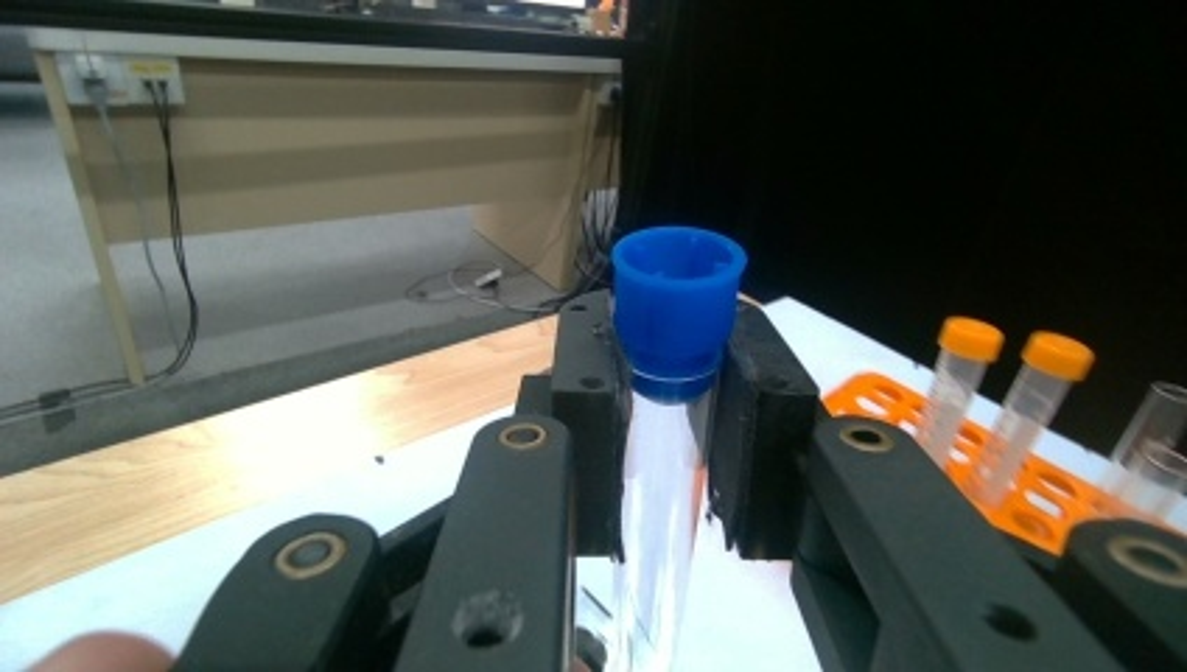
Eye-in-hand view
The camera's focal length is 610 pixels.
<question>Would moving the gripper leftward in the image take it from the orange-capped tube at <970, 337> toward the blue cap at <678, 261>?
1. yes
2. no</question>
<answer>1</answer>
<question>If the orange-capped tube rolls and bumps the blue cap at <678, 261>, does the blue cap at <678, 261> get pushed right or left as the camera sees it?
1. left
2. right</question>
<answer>1</answer>
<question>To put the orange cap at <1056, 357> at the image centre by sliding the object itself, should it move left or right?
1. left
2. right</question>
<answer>1</answer>
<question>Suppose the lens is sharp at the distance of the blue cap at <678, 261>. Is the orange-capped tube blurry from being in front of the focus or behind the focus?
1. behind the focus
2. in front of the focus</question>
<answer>1</answer>
